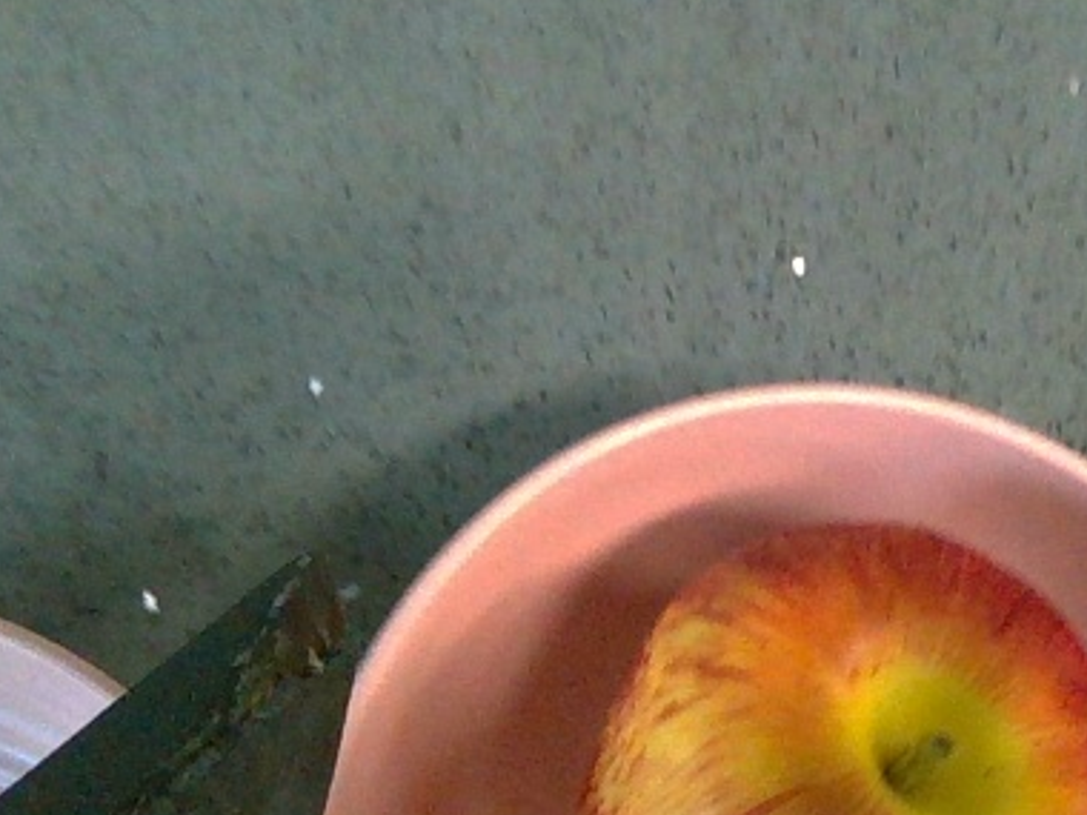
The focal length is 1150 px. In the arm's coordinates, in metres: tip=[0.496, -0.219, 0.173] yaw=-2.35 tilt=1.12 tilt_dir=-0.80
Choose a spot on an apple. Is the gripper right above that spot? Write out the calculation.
Apple: at (868, 782)
Going straight down, the gripper lands at: (749, 706)
Gap right in the picture ≈ 0.015 m
Gap up in the picture ≈ -0.008 m
Picture right, in the arm's axes = (cos(yaw), sin(yaw)) = (cos(-2.35), sin(-2.35)) = (-0.703, -0.711)
Picture up, in the arm's axes = (-sin(yaw), cos(yaw)) = (0.711, -0.703)
Move = gap right · picture right + gap up · picture up = 0.015 · (-0.703, -0.711) + (-0.008) · (0.711, -0.703) = (-0.016, -0.005) m
Target = tip + move = (0.496, -0.219) + (-0.016, -0.005) = (0.480, -0.224) m
Distance to move = √((-0.016)² + (-0.005)²) = 0.017 m
Lined up (within 0.02 m)? 0.017 < 0.02, so yes
